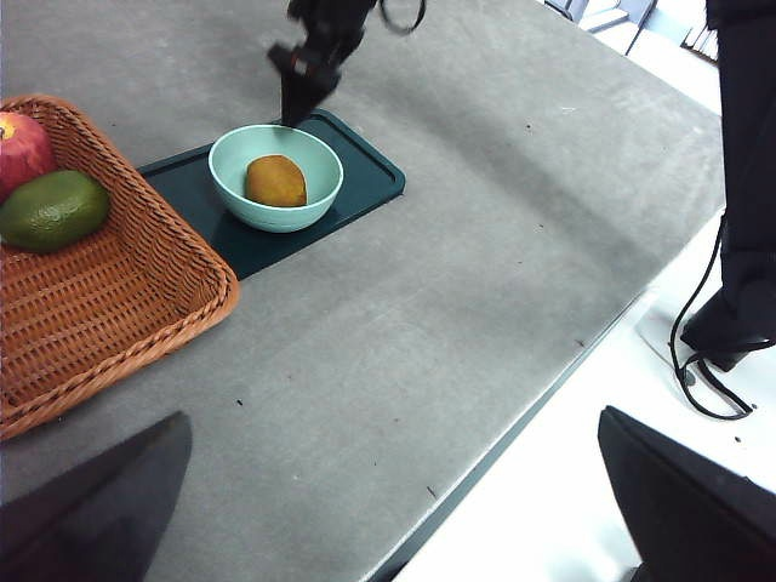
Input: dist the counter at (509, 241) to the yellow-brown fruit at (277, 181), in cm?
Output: Best guess: 25.7 cm.
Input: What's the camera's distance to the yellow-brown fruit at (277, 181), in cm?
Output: About 51.2 cm from the camera.
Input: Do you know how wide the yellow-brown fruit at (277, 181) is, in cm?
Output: It's about 5.5 cm across.
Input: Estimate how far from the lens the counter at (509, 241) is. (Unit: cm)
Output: It's 60.3 cm away.
